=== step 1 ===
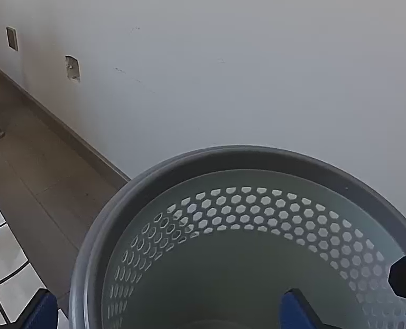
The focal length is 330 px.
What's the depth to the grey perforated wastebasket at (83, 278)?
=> 15.2 centimeters
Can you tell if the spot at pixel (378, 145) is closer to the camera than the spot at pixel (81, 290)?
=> no
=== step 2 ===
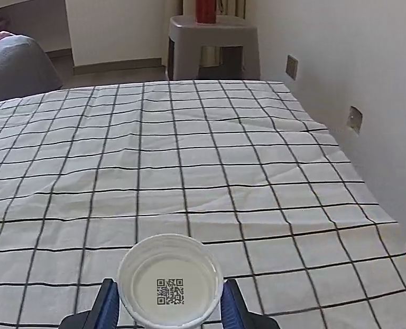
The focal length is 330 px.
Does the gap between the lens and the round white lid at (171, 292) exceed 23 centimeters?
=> no
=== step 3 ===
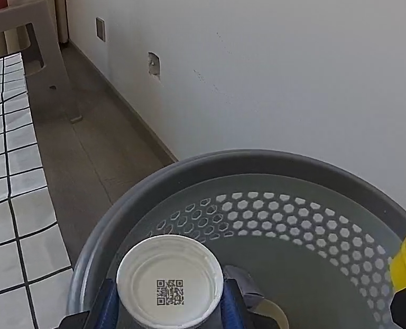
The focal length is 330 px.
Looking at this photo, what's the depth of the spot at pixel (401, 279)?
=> 12.8 centimeters
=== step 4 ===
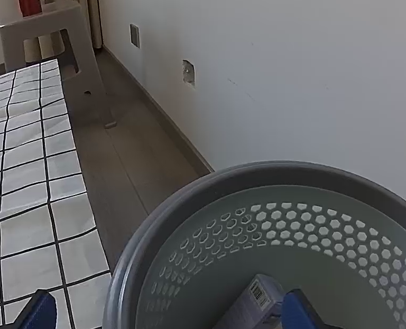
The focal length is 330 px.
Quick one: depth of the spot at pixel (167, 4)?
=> 87.1 centimeters
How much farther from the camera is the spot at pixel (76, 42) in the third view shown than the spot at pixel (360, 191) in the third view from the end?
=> 122.5 centimeters
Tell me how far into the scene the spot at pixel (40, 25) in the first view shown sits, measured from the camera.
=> 81.1 centimeters
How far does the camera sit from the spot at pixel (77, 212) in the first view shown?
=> 76.7 centimeters
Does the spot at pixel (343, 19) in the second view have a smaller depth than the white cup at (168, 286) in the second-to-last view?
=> no
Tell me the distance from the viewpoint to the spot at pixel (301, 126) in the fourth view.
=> 52.9 centimeters
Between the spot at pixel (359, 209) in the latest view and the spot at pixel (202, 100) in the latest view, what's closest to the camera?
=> the spot at pixel (359, 209) in the latest view
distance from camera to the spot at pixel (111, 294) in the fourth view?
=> 16.0 centimeters
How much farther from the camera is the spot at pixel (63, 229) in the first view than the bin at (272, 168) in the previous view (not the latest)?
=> 45.8 centimeters
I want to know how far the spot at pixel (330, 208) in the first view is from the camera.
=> 27.7 centimeters
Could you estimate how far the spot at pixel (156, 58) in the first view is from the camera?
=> 56.0 centimeters
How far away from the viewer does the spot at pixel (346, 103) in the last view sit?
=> 42.8 centimeters
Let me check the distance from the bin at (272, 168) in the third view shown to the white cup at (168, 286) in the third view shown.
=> 16.4 centimeters
